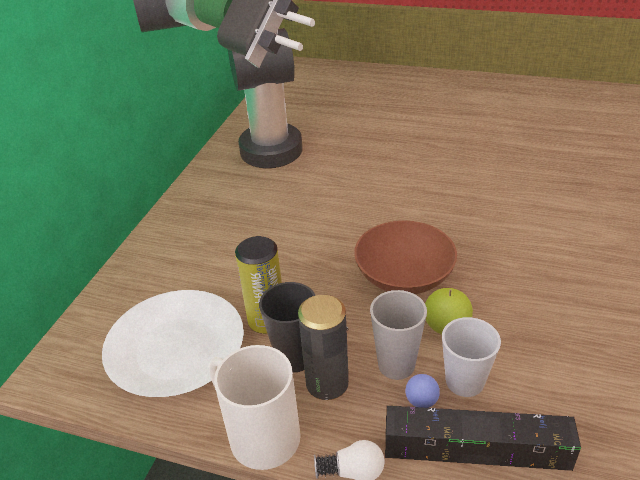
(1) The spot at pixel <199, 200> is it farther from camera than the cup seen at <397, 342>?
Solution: yes
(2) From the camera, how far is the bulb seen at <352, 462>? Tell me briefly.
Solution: Depth: 0.670 m.
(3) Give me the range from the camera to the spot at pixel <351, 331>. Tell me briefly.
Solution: Close to 0.858 m.
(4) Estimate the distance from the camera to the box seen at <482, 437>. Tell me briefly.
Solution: About 0.672 m from the camera.
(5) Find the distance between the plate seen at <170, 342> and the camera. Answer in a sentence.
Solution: It's about 0.855 m away.
